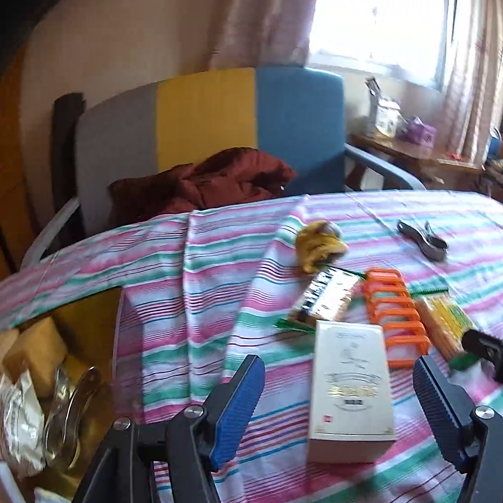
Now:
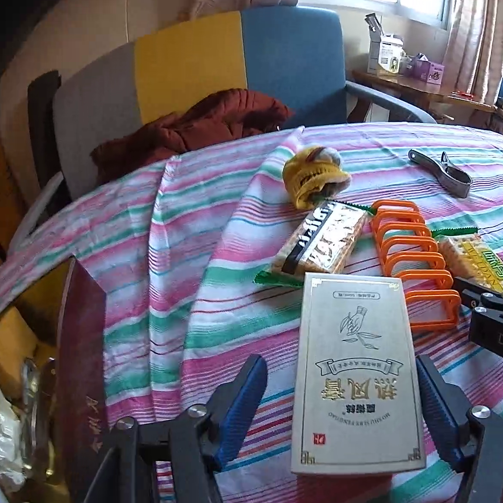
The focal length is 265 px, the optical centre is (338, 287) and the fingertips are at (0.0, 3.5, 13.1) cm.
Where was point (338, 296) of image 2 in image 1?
[339, 336]
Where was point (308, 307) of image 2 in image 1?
[319, 342]
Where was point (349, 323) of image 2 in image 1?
[346, 353]
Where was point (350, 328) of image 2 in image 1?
[347, 356]
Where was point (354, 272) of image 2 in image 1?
[350, 322]
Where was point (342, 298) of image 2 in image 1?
[342, 337]
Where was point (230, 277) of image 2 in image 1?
[256, 321]
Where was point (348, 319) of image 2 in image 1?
[346, 351]
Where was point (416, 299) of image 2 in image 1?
[395, 343]
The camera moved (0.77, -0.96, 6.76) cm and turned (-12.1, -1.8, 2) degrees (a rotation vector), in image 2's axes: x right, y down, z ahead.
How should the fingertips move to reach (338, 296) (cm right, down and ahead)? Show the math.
Same point in image 1: (339, 336)
Lens distortion: small
Corrected for the turn = (339, 336) rotated by (12.1, 1.8, -2) degrees = (348, 279)
Shift in y = 279 − 296 = -17 px
Pixels from centre = 279 − 287 = -8 px
Depth = (focal length × move down − pixels from centre × move ahead) / shift = (265 × (-0.96) − (-8) × 6.76) / (-17) = (-254.4 − (-54.08)) / (-17) = -200.32 / (-17) = 11.8 cm
Right of the camera = (x − centre x) × depth / focal length = (338 − 338) × 11.8 / 265 = 0.0 cm
Down from the camera = (y − centre y) × depth / focal length = (296 − 287) × 11.8 / 265 = 0.4 cm
From the fingertips = (right, down, depth) − fingertips = (0.0, 0.4, 11.8) − (0.0, 3.5, 13.1) = (0.0, -3.1, -1.3) cm
Would closing now pinch that exact spot? no
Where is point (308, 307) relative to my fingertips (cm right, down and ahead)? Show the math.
Same point in image 1: (319, 342)
Lens distortion: small
Corrected for the turn = (319, 342) rotated by (12.1, 1.8, -2) degrees = (329, 286)
Shift in x = 329 − 308 = 21 px
Pixels from centre = 329 − 338 = -9 px
Depth = (focal length × move right − pixels from centre × move ahead) / shift = (265 × 0.77 − (-9) × 6.76) / 21 = (204.05 − (-60.84)) / 21 = 264.89 / 21 = 12.6 cm
Right of the camera = (x − centre x) × depth / focal length = (308 − 338) × 12.6 / 265 = -1.4 cm
Down from the camera = (y − centre y) × depth / focal length = (307 − 287) × 12.6 / 265 = 1.0 cm
From the fingertips = (right, down, depth) − fingertips = (-1.4, 1.0, 12.6) − (0.0, 3.5, 13.1) = (-1.4, -2.5, -0.5) cm
Would closing now pinch that exact spot? no
